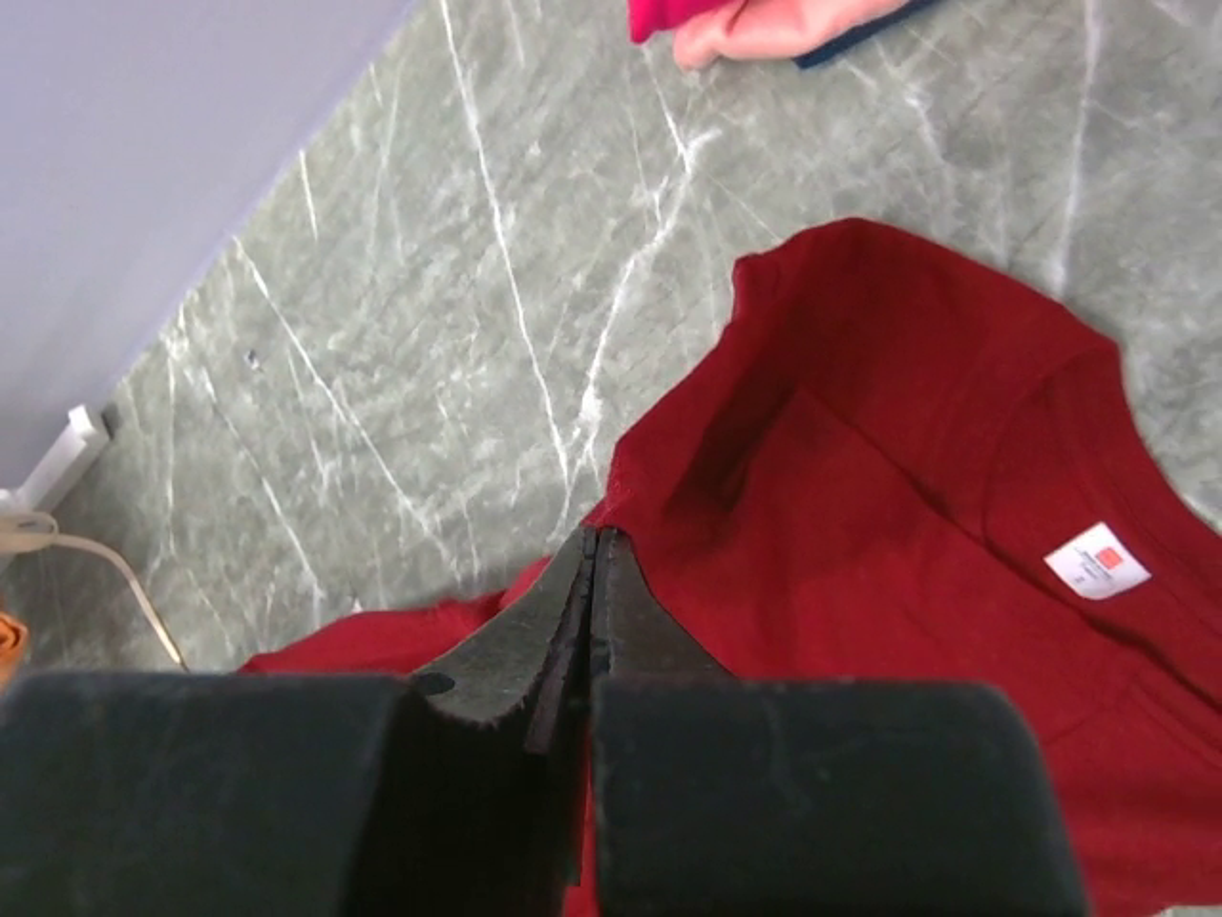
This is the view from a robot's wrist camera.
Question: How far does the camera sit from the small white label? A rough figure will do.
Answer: 29 centimeters

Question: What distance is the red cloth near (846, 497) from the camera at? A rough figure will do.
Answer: 33 centimeters

